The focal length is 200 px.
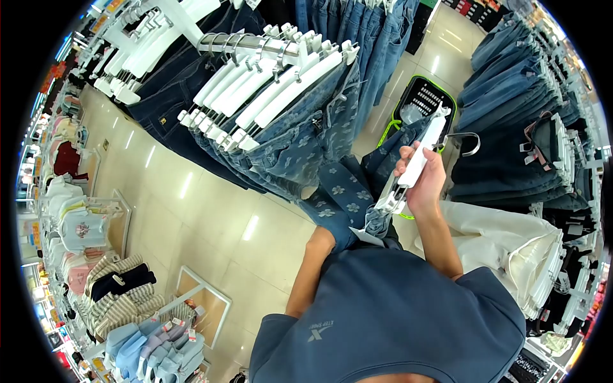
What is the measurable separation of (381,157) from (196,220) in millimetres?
1712

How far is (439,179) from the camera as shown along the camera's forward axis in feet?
0.855

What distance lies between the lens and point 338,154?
43.72 inches

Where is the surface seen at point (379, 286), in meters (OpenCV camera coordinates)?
(0.101, 0.128, 0.284)

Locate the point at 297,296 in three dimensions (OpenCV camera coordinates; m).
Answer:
(-0.046, 0.214, 0.427)

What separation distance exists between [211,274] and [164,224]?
0.800m

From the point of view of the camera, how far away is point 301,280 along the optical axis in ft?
1.415

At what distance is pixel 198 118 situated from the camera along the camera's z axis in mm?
292

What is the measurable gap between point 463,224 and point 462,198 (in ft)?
1.836

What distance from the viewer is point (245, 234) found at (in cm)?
154.1

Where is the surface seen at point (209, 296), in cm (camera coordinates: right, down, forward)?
(-98.4, 83.5, 147.5)

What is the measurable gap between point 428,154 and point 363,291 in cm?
24.2

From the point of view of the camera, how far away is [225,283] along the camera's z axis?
156.0 cm

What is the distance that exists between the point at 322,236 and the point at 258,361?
283 millimetres

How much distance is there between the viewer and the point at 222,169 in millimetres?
552

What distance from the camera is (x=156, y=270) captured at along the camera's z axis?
5.340 ft

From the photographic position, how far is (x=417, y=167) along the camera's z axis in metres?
0.293

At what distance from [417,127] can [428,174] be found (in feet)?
0.817
